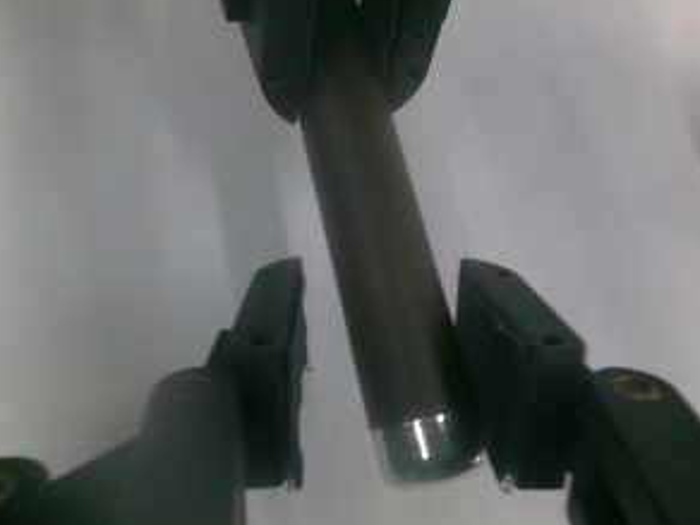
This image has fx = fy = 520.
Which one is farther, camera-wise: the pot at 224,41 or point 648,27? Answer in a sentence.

I can't tell, because I don't see any pot.

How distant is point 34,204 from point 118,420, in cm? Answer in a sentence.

The estimated distance from point 34,204 to point 118,420 is 6.9 centimetres.

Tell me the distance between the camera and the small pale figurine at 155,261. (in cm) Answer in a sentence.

I don't see a small pale figurine.

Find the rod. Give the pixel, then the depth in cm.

372,221, 9.8 centimetres

